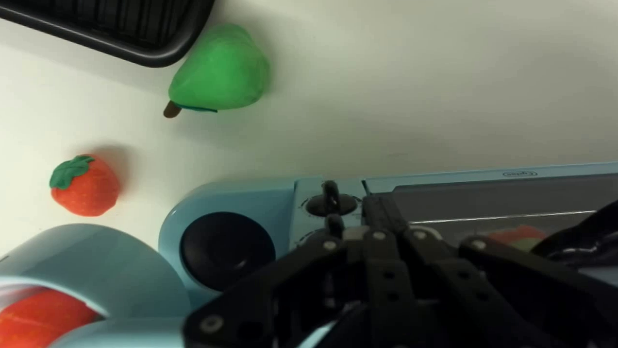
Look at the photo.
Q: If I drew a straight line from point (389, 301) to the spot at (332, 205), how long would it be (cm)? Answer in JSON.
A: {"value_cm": 15.6}
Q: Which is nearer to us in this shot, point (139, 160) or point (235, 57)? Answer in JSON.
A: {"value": "point (235, 57)"}
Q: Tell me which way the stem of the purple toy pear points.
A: The toy pear is green, not purple, and its brown stem points toward the lower left.
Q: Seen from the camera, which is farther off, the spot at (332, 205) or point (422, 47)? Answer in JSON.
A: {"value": "point (422, 47)"}
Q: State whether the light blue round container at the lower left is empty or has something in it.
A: It has something orange-red in it.
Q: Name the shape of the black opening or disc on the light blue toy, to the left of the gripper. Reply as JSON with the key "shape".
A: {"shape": "round"}
